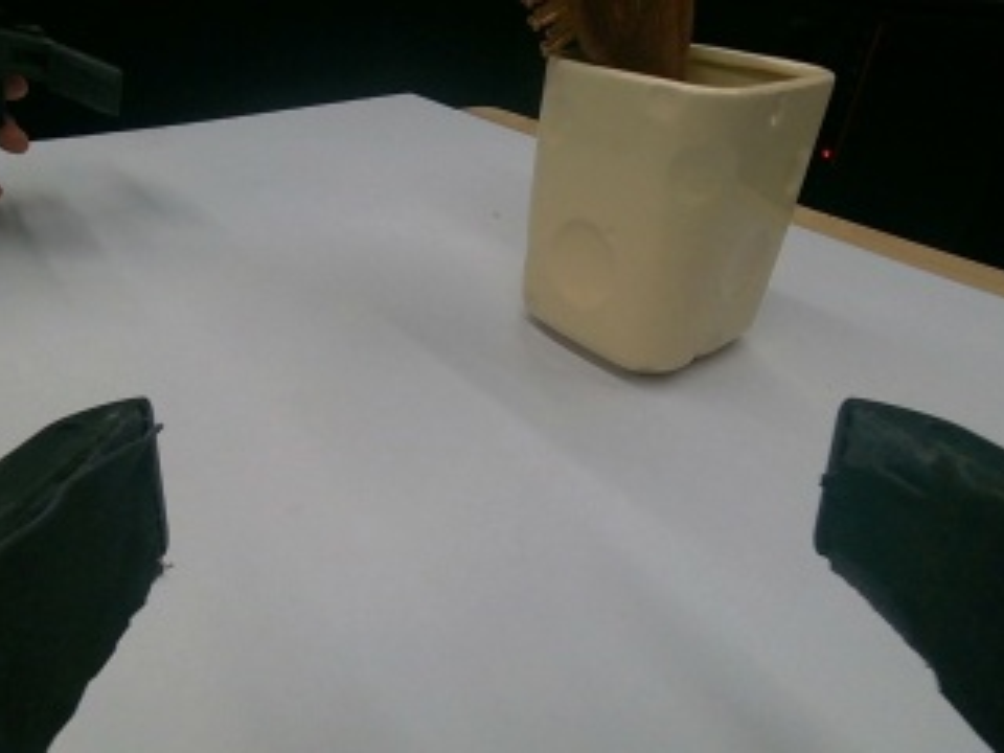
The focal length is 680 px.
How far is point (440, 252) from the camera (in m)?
0.365
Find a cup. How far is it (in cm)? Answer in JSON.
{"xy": [669, 205], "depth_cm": 22.2}
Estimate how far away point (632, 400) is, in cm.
25.6
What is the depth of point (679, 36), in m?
0.234
